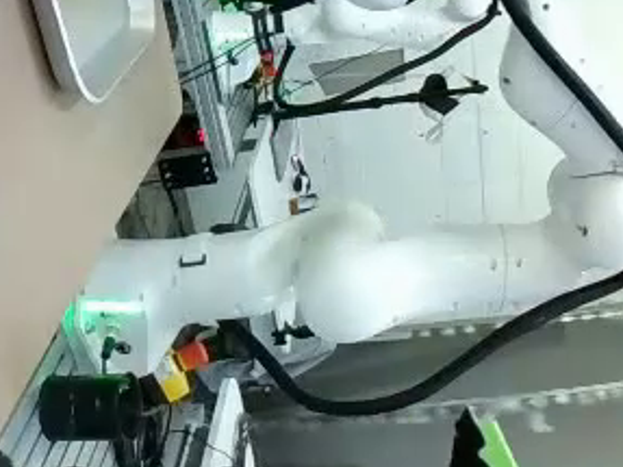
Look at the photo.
| the point at [3, 398] z distance from camera | 506mm |
| the point at [144, 29] to the point at [619, 157] straight line | 570mm |
| farther one between the point at [363, 463] and the point at [68, 192] | the point at [363, 463] |
| distance from camera to the point at [407, 198] | 4082mm |
| the point at [179, 144] ↔ the point at [68, 192] distance | 1725mm |
| true distance the point at [3, 398] to the point at [407, 198] | 3659mm |
| the point at [619, 157] camera depth | 865mm |
